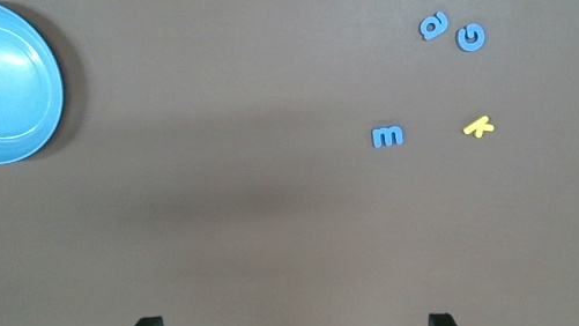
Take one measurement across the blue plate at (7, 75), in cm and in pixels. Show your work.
True span ≈ 18.4 cm
Edges: (9, 10), (9, 162)
Span in the image = 162 - 10 = 152 px
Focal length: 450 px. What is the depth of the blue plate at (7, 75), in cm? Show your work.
Depth = focal length * true span / span in the image = 450 * 18.4 / 152 = 54.5 cm
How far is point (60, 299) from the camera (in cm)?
63.3
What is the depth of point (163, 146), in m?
0.58
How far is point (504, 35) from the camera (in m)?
0.54
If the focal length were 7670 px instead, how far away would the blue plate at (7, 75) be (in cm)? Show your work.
Depth = focal length * true span / span in the image = 7670 * 18.4 / 152 = 928.5 cm
